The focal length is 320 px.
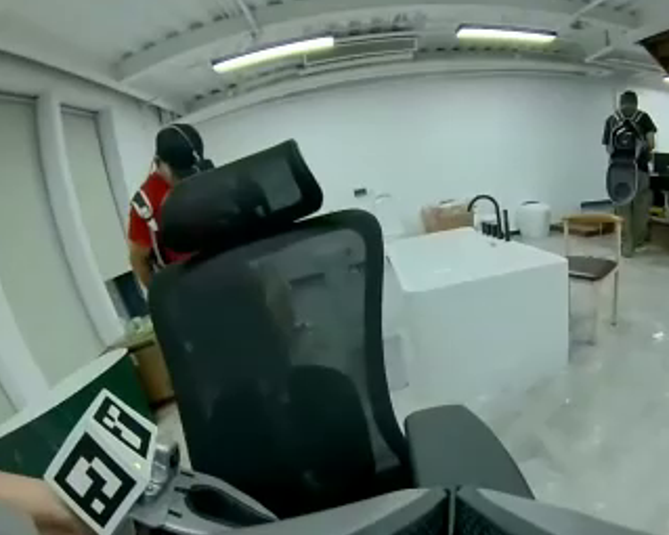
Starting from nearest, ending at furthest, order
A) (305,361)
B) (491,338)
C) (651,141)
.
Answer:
(305,361) < (491,338) < (651,141)

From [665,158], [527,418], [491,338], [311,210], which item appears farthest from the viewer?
[665,158]

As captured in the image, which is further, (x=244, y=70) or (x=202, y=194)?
(x=244, y=70)

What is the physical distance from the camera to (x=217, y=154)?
4688mm

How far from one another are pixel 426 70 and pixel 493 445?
15.304 feet

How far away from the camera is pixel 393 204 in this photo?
4.598 m

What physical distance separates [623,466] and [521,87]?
515.1cm

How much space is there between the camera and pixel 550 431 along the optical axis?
2.978 feet

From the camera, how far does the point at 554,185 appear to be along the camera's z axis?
4.258 meters

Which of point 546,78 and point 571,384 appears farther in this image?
point 546,78

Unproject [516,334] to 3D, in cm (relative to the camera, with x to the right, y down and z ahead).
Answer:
(78.4, 27.9, 120.6)

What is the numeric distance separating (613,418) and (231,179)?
4.864ft

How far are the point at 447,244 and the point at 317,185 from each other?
62.51 inches

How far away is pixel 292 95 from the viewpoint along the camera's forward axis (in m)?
4.426

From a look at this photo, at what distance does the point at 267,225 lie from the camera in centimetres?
69.7

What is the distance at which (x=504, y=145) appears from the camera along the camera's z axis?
424.2 cm

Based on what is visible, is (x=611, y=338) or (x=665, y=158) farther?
(x=665, y=158)

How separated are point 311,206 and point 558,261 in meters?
1.108

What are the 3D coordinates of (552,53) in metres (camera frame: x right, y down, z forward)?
(2.784, -3.336, 3.610)

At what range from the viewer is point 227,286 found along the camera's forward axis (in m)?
0.683

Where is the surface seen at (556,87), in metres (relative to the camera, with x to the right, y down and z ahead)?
(3.113, -3.030, 3.947)

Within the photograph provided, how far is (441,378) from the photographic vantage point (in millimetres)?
1255

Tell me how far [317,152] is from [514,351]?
13.154 feet
